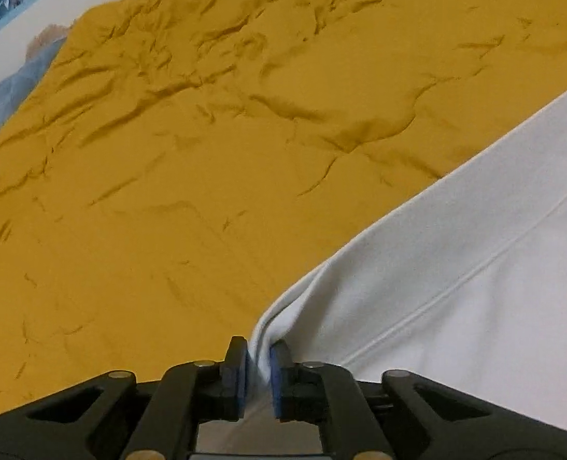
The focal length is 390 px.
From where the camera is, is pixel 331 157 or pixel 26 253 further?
pixel 26 253

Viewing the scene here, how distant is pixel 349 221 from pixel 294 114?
178mm

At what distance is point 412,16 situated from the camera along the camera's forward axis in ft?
1.570

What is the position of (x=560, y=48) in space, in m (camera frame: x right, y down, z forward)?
(0.300, -0.200, 0.303)

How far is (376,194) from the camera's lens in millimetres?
264

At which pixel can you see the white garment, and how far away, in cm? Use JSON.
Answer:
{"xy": [492, 263], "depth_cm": 18.7}

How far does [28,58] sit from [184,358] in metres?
1.559

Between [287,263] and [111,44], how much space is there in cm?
103.6

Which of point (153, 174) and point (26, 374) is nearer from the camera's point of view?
point (26, 374)

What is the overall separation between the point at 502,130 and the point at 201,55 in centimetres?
65.6

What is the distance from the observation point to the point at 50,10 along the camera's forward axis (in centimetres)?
116.1

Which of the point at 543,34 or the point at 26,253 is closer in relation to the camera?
the point at 543,34

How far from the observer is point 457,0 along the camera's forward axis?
47.9 centimetres

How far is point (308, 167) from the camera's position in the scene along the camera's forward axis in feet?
1.033

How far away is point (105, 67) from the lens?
91.2cm

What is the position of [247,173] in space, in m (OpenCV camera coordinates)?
(-0.031, -0.050, 0.342)

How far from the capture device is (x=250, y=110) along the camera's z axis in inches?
17.06

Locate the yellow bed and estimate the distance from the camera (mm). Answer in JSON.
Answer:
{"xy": [181, 144], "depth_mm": 443}

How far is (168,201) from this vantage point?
361 millimetres
